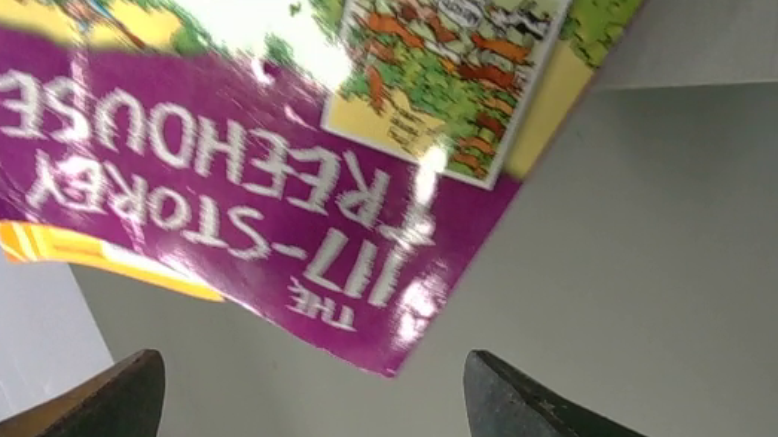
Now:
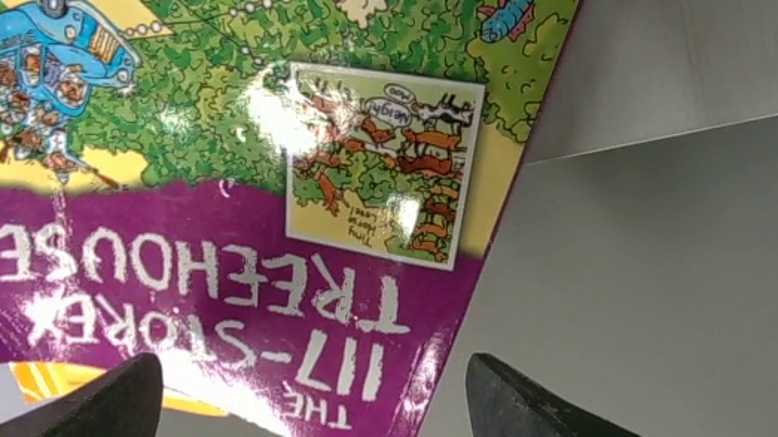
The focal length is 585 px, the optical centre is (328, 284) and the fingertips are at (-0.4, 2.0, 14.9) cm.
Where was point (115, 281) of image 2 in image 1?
[129, 151]
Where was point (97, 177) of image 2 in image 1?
[123, 34]
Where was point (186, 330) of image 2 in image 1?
[198, 212]
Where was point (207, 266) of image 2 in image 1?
[230, 148]
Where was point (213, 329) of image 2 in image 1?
[226, 214]
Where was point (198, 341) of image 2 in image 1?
[209, 224]
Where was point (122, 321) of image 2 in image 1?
[131, 194]
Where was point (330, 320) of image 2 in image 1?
[353, 221]
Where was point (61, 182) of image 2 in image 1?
[82, 33]
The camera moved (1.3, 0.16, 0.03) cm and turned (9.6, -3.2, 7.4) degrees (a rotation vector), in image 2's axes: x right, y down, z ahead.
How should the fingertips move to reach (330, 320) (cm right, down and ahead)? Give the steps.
In image 1: (353, 221)
Lens distortion: small
With the camera's turn undone = (353, 221) rotated by (-9.6, 3.2, -7.4) degrees = (384, 314)
Parallax in x = 384 - 330 = 54 px
Pixels from centre = 384 - 328 = 56 px
Depth = (focal length * move right - pixels from centre * move ahead) / parallax = (585 * 1.3 - 56 * 0.03) / 54 = (760.5 - 1.68) / 54 = 758.82 / 54 = 14.1 cm
Right of the camera = (x - centre x) * depth / focal length = (330 - 328) * 14.1 / 585 = 0.0 cm
Down from the camera = (y - centre y) * depth / focal length = (320 - 284) * 14.1 / 585 = 0.9 cm
Offset = (right, down, depth) - fingertips = (0.0, 0.9, 14.1) - (-0.4, 2.0, 14.9) = (0.4, -1.1, -0.8) cm
Between the fingers? maybe
